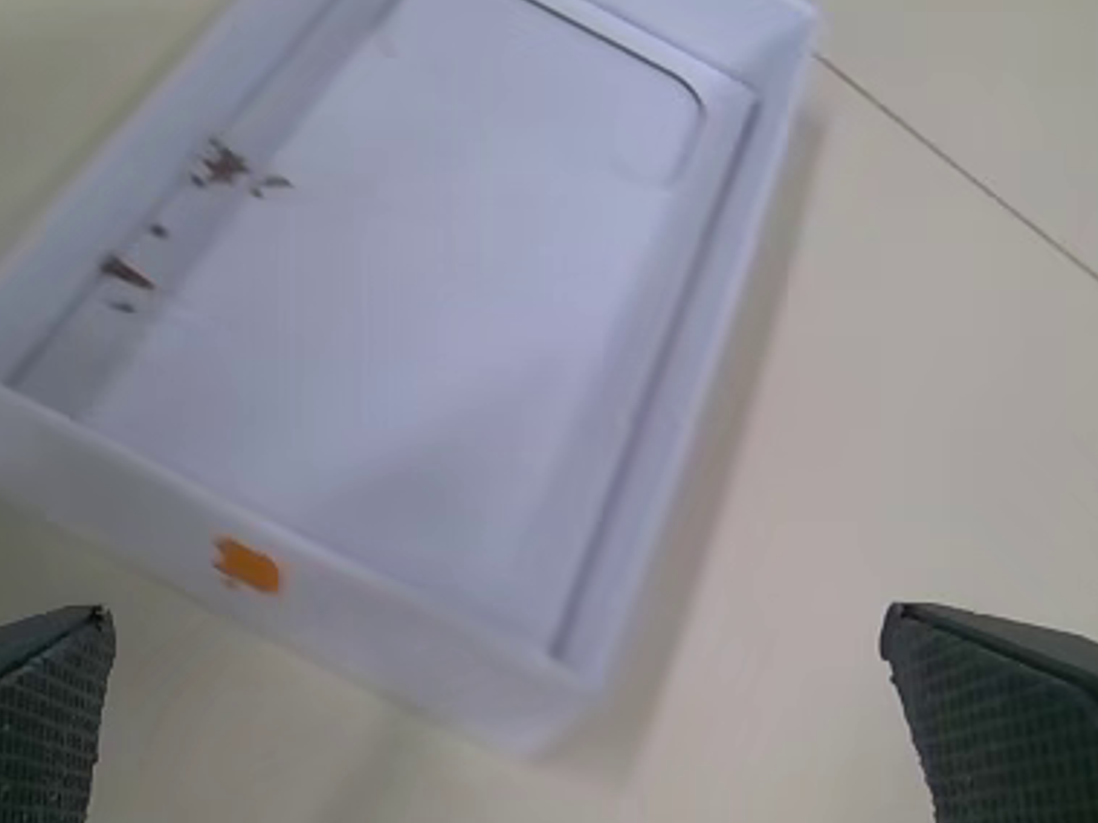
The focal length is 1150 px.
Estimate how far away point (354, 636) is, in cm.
17.2
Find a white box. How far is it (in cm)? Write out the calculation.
Pixel: (354, 343)
Edge pixels: (146, 106), (702, 405)
Size in the image = sqrt((702 - 146)^2 + (405 - 106)^2) = 631 px
True size: about 11.5 cm
Distance = focal length * true size / size in the image = 1150 * 11.5 / 631 = 21.0 cm
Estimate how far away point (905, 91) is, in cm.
32.4
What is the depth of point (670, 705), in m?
0.195
